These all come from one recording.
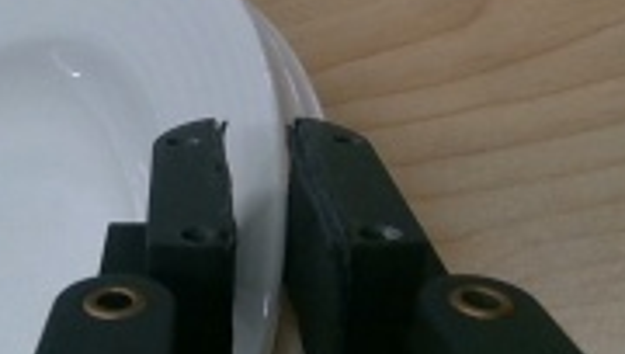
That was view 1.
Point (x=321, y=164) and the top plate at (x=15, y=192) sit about 13.1 cm from each other.
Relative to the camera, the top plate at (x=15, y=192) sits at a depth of 19.4 cm.
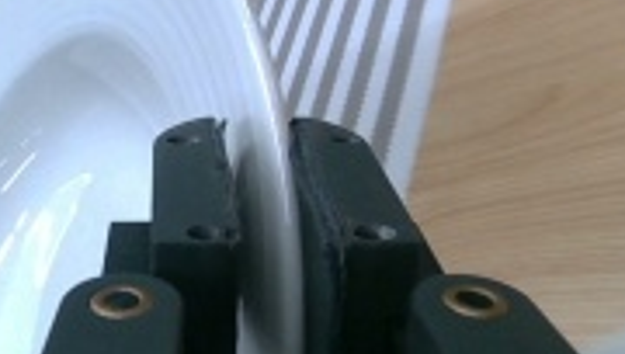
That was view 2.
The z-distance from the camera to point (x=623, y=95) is 24.3 cm.
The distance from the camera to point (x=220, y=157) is 9.3 cm.
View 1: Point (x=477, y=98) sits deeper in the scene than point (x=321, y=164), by 8.0 cm.
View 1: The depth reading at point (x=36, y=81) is 18.8 cm.
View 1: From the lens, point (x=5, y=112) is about 19.6 cm away.
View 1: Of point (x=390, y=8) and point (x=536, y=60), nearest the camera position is point (x=536, y=60).
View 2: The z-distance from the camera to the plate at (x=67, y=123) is 20.1 cm.
